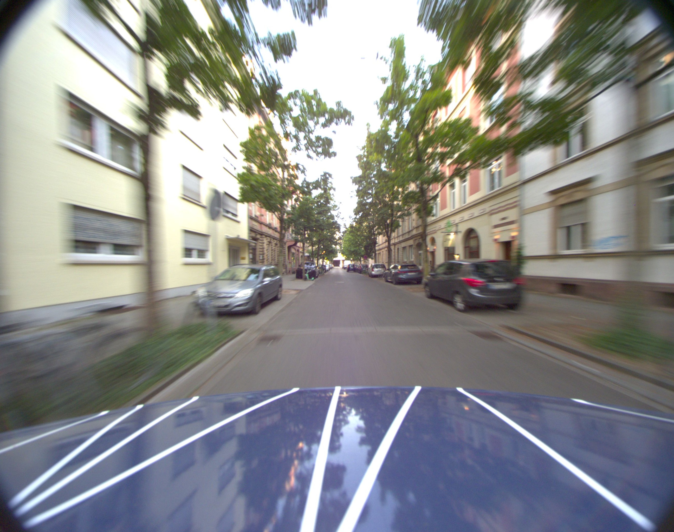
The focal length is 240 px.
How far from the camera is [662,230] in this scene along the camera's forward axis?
6.24 meters

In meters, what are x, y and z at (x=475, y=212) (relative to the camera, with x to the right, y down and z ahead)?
(8.26, -3.38, 14.30)

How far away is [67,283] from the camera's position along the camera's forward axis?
19.1 ft

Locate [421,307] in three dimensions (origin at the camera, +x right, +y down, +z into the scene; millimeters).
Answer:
(2959, 1392, 8439)

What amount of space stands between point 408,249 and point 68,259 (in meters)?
26.8

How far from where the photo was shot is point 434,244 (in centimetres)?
2018

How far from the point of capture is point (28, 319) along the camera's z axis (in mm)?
5094

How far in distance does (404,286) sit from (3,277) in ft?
50.3

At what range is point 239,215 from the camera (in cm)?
1591

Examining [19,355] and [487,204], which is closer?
[19,355]

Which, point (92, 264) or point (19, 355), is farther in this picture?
point (92, 264)

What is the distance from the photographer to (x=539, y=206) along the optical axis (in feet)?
31.9

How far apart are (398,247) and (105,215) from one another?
98.9 feet

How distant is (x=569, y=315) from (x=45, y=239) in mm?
13254

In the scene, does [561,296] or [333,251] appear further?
[333,251]

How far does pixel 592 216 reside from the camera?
7706 millimetres

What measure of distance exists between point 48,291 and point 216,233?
7933 millimetres

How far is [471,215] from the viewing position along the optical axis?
14506 millimetres

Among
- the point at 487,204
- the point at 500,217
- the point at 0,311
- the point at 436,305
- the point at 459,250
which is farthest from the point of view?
the point at 459,250

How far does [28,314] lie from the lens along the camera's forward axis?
5084 mm

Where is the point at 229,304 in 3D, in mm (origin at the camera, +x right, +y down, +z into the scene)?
(-2910, 954, 6343)

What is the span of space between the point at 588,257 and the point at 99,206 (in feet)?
49.2

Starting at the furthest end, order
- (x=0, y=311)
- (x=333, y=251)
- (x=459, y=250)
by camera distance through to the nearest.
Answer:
(x=333, y=251) > (x=459, y=250) > (x=0, y=311)
